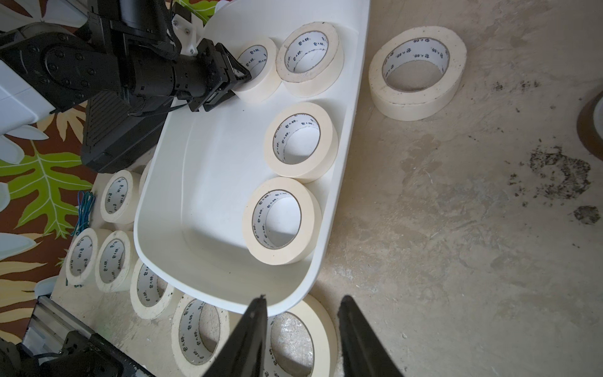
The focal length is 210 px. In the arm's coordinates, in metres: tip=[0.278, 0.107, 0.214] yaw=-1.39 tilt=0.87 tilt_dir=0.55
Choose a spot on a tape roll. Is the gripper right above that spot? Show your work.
Tape roll: pixel (432, 43)
Going straight down, the gripper lands at: (363, 282)
Gap right in the image: about 0.122 m
Gap up in the image: about 0.289 m
Image right, in the arm's axes = (cos(yaw), sin(yaw)) = (cos(-1.39), sin(-1.39)) = (0.180, -0.984)
Image up, in the arm's axes = (-sin(yaw), cos(yaw)) = (0.984, 0.180)
Move = gap right * image right + gap up * image up = 0.122 * (0.180, -0.984) + 0.289 * (0.984, 0.180) = (0.306, -0.068) m
Goal = tip + move = (0.278, 0.107) + (0.306, -0.068) = (0.584, 0.039) m
Length of the move = sqrt(0.306^2 + (-0.068)^2) = 0.313 m
Lined up (within 0.02 m)? 0.313 >= 0.02, so no
